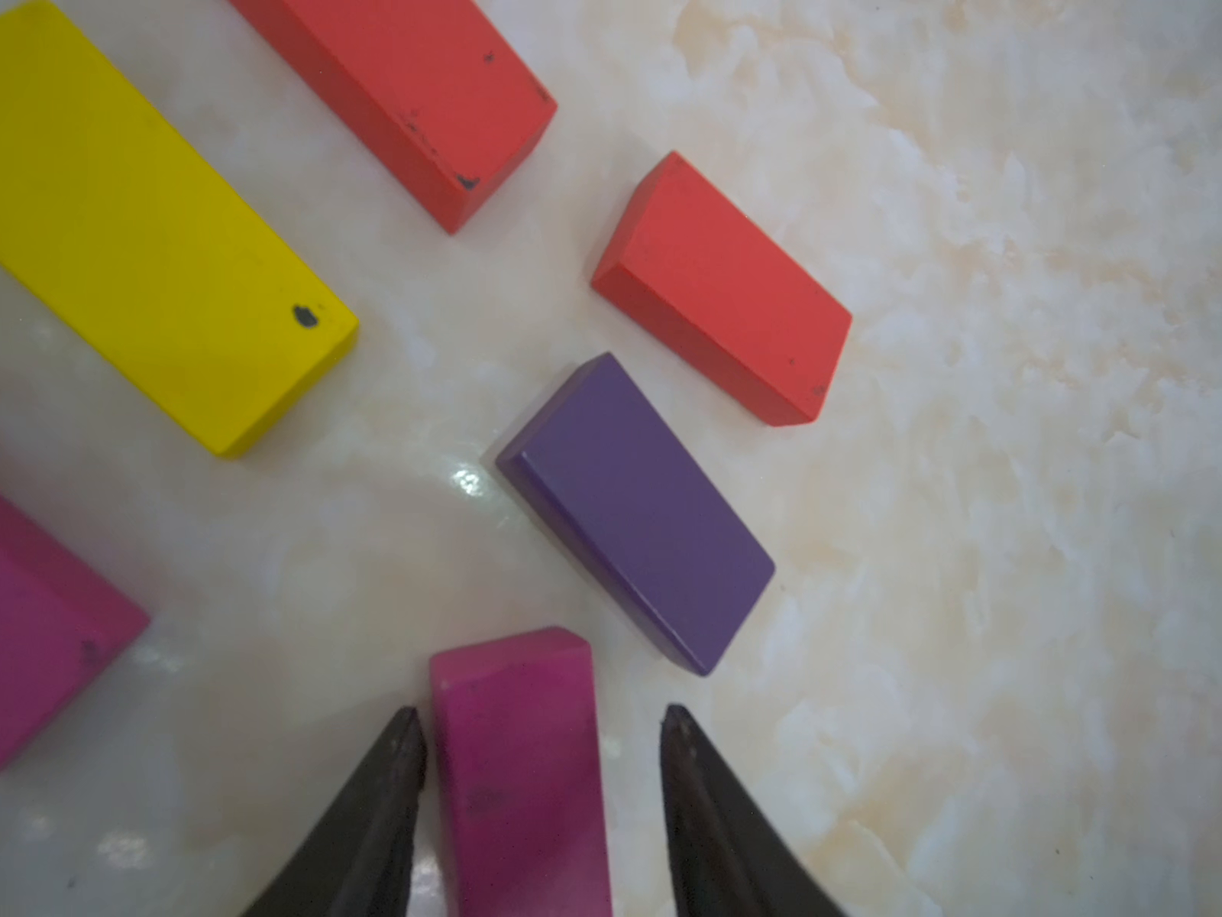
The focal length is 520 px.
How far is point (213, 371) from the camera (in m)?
0.077
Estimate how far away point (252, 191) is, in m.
0.093
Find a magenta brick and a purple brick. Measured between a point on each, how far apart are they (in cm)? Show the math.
Magenta brick: pixel (522, 762), depth ≈ 8.4 cm
Purple brick: pixel (641, 517), depth ≈ 10.1 cm
Difference in the image plane ≈ 4.2 cm
Depth difference = 10.1 − 8.4 = 1.7 cm
Straight-line distance = √(difference in the image plane² + depth difference²) = √(4.2² + 1.7²) = 4.5 cm
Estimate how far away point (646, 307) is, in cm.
11.1
